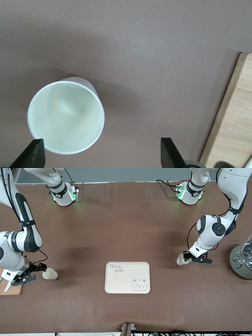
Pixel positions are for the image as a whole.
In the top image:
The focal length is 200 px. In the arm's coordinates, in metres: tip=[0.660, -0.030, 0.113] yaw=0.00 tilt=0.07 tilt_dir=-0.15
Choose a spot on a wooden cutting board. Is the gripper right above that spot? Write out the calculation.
Wooden cutting board: pixel (251, 119)
Going straight down, the gripper lands at: (101, 124)
Gap right in the image ≈ 0.215 m
Gap up in the image ≈ -0.032 m, ignoring height (the point only appears above the landing spot because of the viewpoint)
Image right, in the arm's axes = (cos(yaw), sin(yaw)) = (cos(0.00), sin(0.00)) = (1.000, 0.000)
Image up, in the arm's axes = (-sin(yaw), cos(yaw)) = (0.000, 1.000)
Move = gap right × image right + gap up × image up = 0.215 × (1.000, 0.000) + (-0.032) × (0.000, 1.000) = (0.215, -0.032) m
New position = tip + move = (0.660, -0.030) + (0.215, -0.032) = (0.875, -0.062) m
Length of the move = √(0.215² + (-0.032)²) = 0.217 m
Lined up (within 0.02 m)? 0.217 ≥ 0.02, so no
